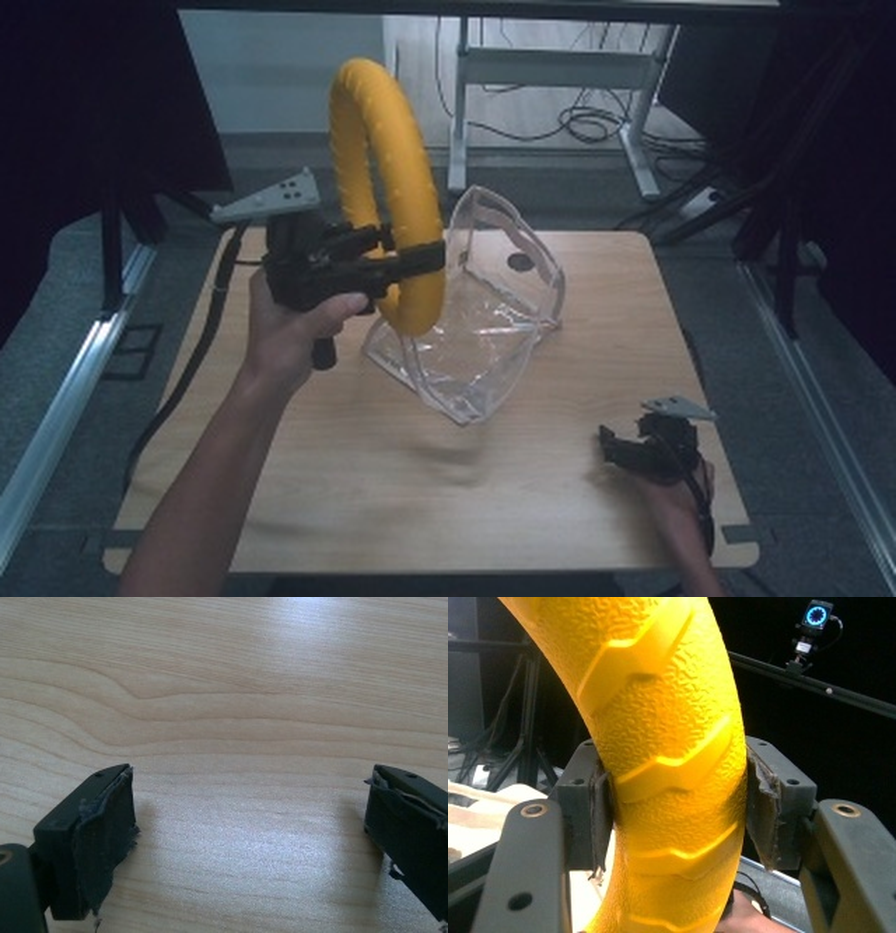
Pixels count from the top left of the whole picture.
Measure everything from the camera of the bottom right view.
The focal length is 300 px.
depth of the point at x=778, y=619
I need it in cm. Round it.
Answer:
roughly 115 cm
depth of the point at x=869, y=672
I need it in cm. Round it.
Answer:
roughly 113 cm
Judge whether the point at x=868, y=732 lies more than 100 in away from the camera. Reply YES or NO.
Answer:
NO
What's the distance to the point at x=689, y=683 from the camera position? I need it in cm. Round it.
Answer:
roughly 8 cm
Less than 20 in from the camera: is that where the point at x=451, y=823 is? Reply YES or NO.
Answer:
YES
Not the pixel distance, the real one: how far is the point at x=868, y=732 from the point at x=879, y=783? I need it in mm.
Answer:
roughly 224 mm
